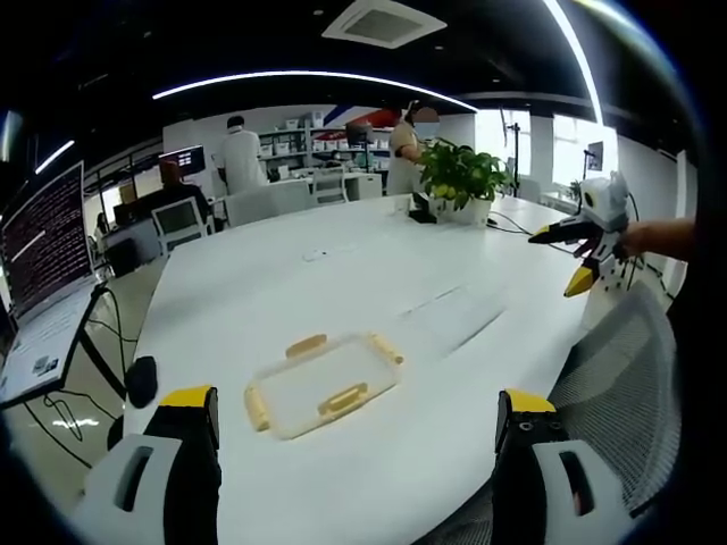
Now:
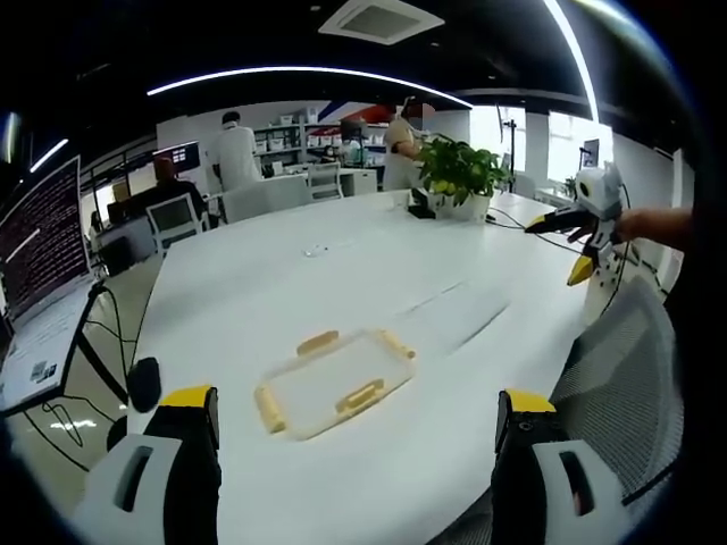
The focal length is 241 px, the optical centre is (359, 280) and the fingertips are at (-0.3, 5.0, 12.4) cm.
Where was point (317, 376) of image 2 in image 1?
[305, 378]
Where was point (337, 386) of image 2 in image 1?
[323, 389]
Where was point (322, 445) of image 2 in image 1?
[306, 445]
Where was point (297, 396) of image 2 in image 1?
[284, 397]
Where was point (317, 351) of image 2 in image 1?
[306, 354]
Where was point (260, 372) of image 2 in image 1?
[253, 373]
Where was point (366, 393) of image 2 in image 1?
[349, 396]
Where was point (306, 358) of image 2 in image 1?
[294, 360]
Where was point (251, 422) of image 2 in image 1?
[240, 421]
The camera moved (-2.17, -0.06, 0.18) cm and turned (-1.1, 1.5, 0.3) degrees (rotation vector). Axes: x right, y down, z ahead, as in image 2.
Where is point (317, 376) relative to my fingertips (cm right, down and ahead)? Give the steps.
In image 1: (305, 378)
Lens distortion: small
With the camera's turn undone = (305, 378) rotated by (1.1, -1.5, -0.3) degrees = (299, 374)
Shift in x = 299 - 317 = -18 px
Pixels from centre = 299 - 359 = -60 px
Depth = (focal length * move right - pixels from centre * move ahead) / shift = (241 * (-2.17) - (-60) * 0.18) / (-18) = (-522.97 - (-10.8)) / (-18) = -512.17 / (-18) = 28.5 cm
Right of the camera ~ -5.3 cm
Down from the camera ~ 12.1 cm
Offset = (right, down, depth) - fingertips = (-5.3, 12.1, 28.5) - (-0.3, 5.0, 12.4) = (-5.0, 7.1, 16.1) cm
Is that point where the fingertips would close? no
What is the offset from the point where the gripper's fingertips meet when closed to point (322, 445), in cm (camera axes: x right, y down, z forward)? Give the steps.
In image 1: (306, 445)
Lens distortion: too large to triangulate
Depth ~ 20.2 cm
Right of the camera ~ -3.8 cm
Down from the camera ~ 16.9 cm
Offset = (right, down, depth) - fingertips = (-3.8, 16.9, 20.2) - (-0.3, 5.0, 12.4) = (-3.5, 11.9, 7.8) cm
Is that point where the fingertips would close? no
